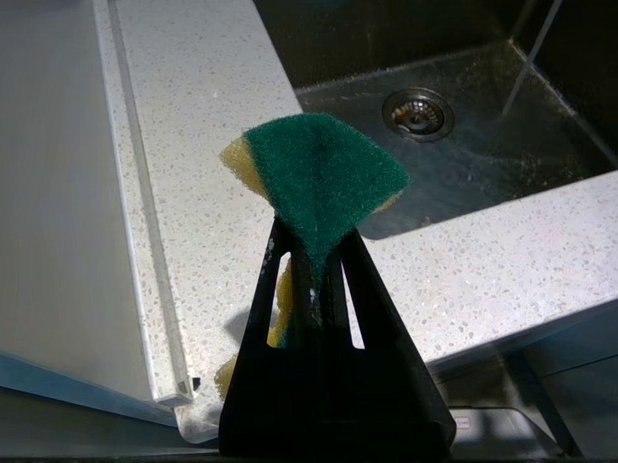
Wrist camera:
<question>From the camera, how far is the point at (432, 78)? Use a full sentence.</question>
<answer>Along the camera's viewing axis, the point at (432, 78) is 73 centimeters out.</answer>
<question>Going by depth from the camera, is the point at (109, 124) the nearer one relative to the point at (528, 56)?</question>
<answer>yes</answer>
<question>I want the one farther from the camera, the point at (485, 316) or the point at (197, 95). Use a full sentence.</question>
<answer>Of the point at (485, 316) and the point at (197, 95), the one farther from the camera is the point at (197, 95).</answer>
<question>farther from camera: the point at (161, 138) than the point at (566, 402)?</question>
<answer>no</answer>
